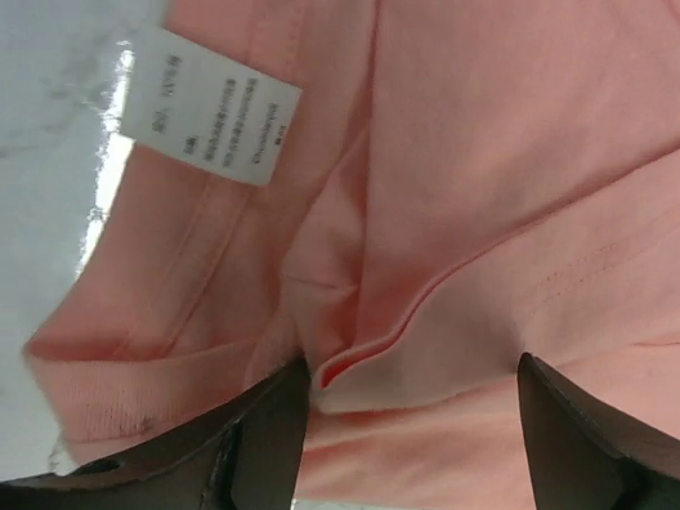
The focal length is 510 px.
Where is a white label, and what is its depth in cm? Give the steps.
Position in the image: (210, 104)
Edge pixels: (183, 161), (226, 57)
Span in the image = √((226 - 183)² + (161 - 57)²) = 113 px
Physical span ≈ 2.7 cm
Depth = focal length · physical span / span in the image = 510 · 2.7 / 113 = 12.2 cm
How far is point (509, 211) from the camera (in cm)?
15.1
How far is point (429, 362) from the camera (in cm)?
15.1
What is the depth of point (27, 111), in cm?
11.2
